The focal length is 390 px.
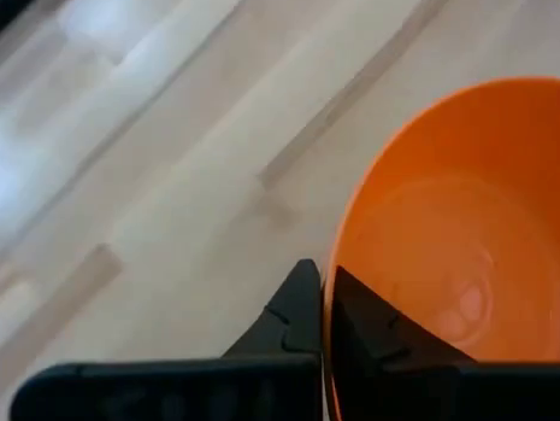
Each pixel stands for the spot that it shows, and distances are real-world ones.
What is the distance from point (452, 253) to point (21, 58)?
32.0 cm

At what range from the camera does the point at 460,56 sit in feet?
0.76

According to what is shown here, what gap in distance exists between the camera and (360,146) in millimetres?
230

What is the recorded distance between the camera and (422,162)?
0.13 metres

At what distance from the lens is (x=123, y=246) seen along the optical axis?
0.24m

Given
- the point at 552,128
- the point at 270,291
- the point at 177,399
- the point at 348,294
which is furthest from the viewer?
the point at 270,291

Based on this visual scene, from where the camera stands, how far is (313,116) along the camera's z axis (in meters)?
0.24

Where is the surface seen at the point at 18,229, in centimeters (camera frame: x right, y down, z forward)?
(-17.2, 1.3, 25.8)

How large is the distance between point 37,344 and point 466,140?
0.849ft

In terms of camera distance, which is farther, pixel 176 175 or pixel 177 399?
pixel 176 175

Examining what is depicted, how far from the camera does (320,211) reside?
0.23 metres

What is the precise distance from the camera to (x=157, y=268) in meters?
0.24

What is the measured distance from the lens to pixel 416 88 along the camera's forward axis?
0.761ft

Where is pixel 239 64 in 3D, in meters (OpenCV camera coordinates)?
(-0.027, -0.095, 0.257)

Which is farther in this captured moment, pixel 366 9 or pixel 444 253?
pixel 366 9

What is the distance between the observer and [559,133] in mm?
116

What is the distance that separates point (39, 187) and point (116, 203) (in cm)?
5.9

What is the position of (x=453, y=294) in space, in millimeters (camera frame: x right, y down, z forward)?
(60, 29, 132)

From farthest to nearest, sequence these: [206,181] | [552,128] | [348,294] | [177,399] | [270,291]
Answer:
[206,181], [270,291], [552,128], [348,294], [177,399]

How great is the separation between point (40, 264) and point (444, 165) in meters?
0.24

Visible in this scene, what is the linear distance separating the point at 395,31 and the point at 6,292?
11.65 inches

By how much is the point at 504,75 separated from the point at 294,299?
21.6 centimetres

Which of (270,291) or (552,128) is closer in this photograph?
(552,128)
